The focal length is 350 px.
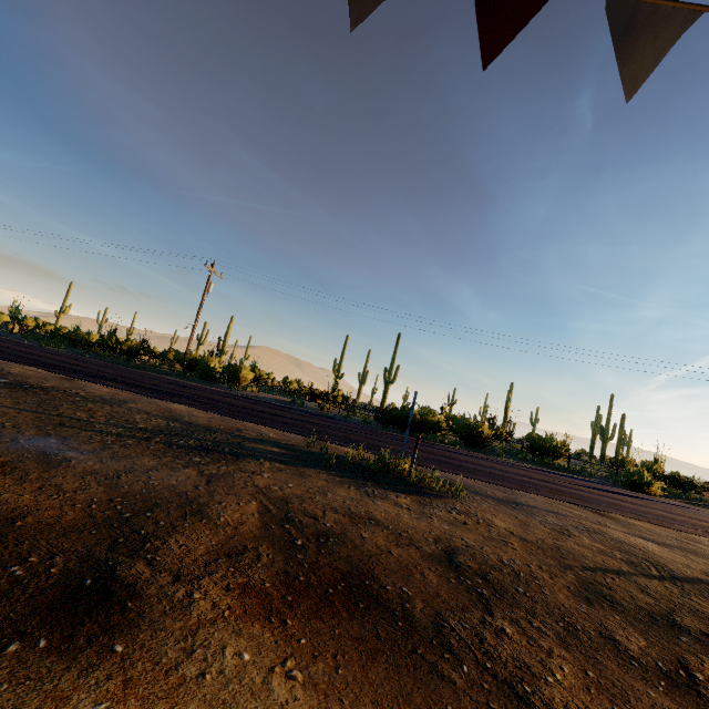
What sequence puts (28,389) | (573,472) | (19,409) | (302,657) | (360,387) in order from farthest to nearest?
(360,387) > (573,472) > (28,389) > (19,409) > (302,657)

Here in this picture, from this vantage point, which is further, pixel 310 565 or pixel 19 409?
pixel 19 409

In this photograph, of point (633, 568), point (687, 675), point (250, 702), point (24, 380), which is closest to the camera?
point (250, 702)

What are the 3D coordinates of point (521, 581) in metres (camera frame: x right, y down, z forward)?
(1.79, 2.43, 3.80)

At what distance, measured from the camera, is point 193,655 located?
75.0 inches

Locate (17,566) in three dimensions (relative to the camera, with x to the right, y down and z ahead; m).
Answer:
(-2.16, 1.36, 2.27)

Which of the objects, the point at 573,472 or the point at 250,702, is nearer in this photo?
the point at 250,702

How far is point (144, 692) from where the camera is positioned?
5.42 feet

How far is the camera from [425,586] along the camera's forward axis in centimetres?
324

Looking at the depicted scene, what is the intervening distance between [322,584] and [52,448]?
394 centimetres

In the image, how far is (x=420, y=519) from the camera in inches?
201

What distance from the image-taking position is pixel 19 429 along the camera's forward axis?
4844 mm

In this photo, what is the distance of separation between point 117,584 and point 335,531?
215 centimetres

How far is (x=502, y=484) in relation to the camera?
29.5 ft

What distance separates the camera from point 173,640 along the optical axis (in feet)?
6.44

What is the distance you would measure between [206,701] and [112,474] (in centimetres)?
318

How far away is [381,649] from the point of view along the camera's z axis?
2.33 metres

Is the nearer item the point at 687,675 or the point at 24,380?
the point at 687,675

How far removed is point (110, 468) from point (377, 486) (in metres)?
3.98

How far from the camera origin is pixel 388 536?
4.14 meters

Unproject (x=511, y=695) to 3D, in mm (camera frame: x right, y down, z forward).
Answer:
(980, 2130, 2217)

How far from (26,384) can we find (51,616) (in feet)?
26.5

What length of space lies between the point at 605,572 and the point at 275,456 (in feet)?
17.1
